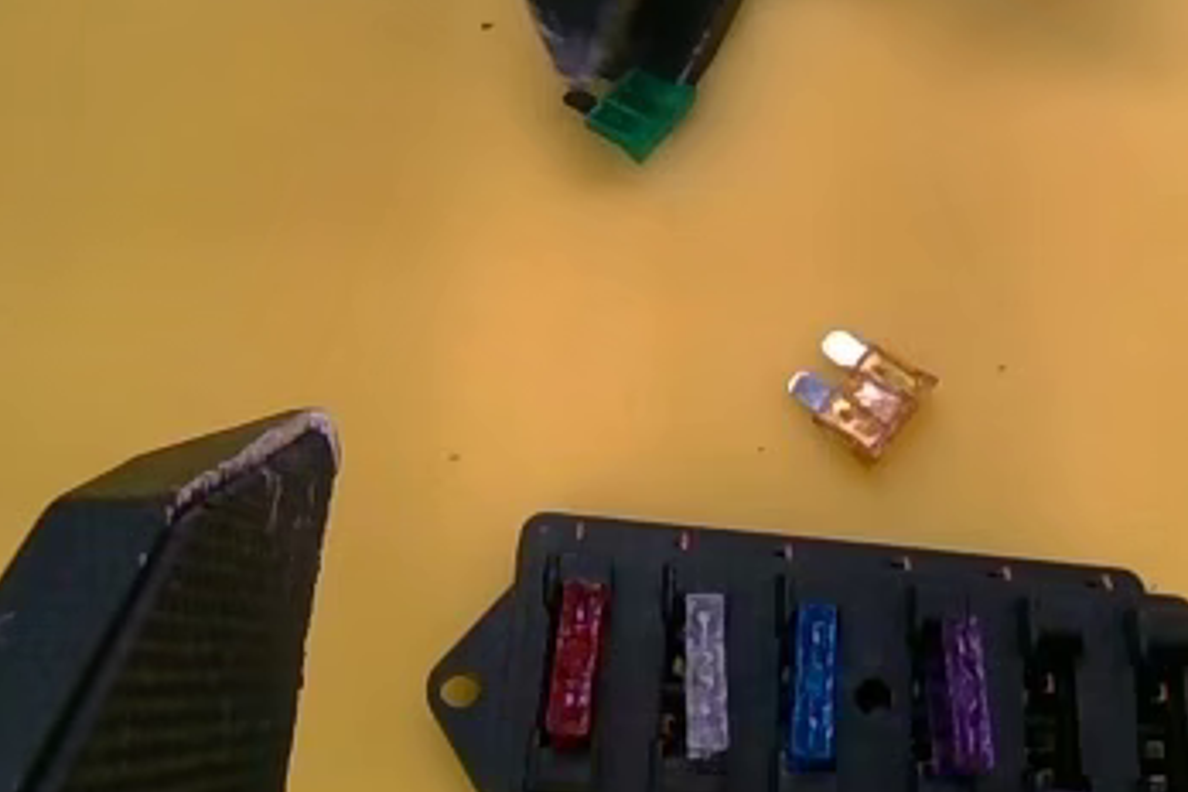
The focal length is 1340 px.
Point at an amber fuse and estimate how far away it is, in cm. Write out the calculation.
Pixel: (868, 401)
Edges: (821, 358), (904, 423)
Size in pixels = √((904 - 821)² + (423 - 358)²) = 105 px
True size ≈ 1.7 cm
Depth = focal length · true size / size in pixels = 1340 · 1.7 / 105 = 21.7 cm
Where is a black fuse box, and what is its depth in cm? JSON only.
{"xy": [841, 715], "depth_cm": 16.6}
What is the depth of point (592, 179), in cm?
22.3
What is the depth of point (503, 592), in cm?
18.7
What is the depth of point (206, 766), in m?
0.08
